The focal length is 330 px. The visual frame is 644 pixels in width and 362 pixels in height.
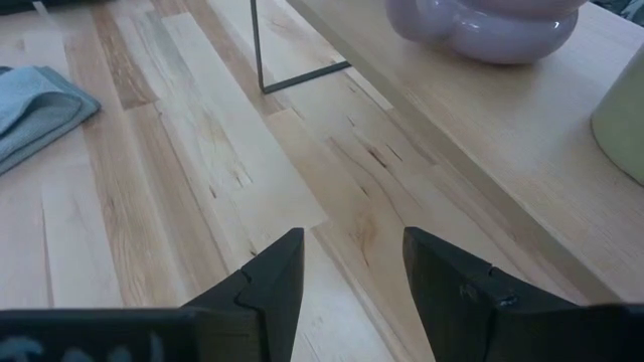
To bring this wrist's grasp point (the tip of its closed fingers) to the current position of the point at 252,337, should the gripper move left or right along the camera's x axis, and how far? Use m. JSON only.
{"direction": "left", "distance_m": 0.023}

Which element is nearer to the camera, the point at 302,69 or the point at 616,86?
the point at 616,86

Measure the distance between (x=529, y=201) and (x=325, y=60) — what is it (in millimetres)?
358

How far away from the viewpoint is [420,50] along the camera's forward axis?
20.1 centimetres

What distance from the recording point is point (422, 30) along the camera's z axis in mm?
165

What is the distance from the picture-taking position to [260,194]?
310 mm

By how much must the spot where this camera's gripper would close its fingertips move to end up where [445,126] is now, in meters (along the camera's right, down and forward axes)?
(0.051, -0.047, 0.054)

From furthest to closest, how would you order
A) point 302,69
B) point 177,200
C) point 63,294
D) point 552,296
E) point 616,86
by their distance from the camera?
1. point 302,69
2. point 177,200
3. point 63,294
4. point 616,86
5. point 552,296

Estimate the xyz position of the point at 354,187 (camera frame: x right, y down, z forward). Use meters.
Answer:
(0.031, 0.005, 0.319)

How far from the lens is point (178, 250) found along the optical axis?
27.3 centimetres

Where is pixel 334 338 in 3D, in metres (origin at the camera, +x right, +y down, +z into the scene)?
(0.009, 0.114, 0.239)

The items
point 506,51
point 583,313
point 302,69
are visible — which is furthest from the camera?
point 302,69

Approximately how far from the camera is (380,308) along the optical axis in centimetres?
25.3

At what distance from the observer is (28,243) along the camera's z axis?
27.1cm

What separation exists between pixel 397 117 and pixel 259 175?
17.5 centimetres

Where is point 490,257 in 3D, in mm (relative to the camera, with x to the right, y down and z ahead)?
(145, 65, 281)

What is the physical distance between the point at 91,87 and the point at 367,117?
0.332 metres

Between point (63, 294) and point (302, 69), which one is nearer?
point (63, 294)

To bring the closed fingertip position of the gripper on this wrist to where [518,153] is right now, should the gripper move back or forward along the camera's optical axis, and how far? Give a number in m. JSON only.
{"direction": "forward", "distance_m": 0.045}

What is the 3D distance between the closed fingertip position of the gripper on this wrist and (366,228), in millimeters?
188

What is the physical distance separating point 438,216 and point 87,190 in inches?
12.93

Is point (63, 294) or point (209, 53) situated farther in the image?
point (209, 53)

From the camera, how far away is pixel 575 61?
20.1 cm

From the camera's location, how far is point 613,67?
7.85 inches

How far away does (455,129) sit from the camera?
0.531 ft

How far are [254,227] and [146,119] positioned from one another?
18.9 centimetres

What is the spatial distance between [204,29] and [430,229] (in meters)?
0.417
